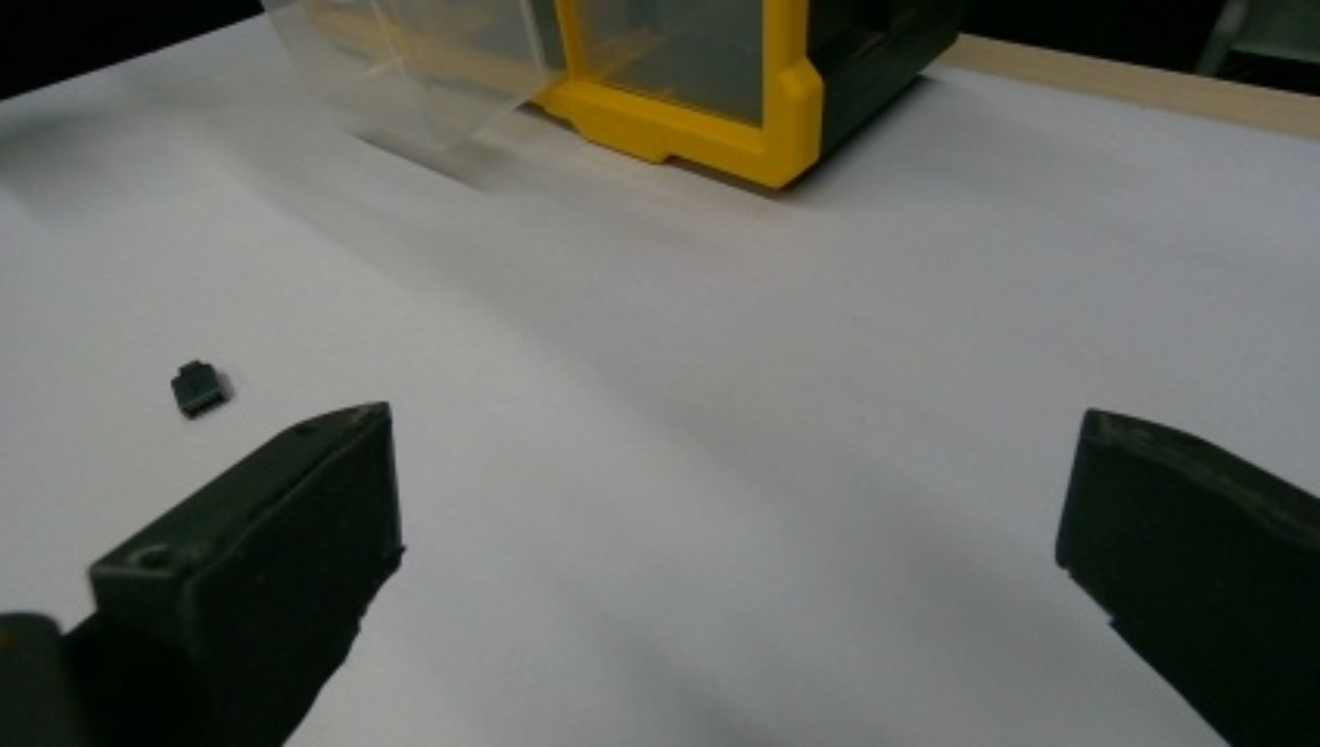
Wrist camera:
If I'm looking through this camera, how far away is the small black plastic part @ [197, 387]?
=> Around 241 mm
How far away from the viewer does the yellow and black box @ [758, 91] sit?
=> Around 271 mm
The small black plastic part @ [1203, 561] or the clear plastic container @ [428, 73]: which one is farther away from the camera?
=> The clear plastic container
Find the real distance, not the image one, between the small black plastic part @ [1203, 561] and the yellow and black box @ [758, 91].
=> Around 233 mm
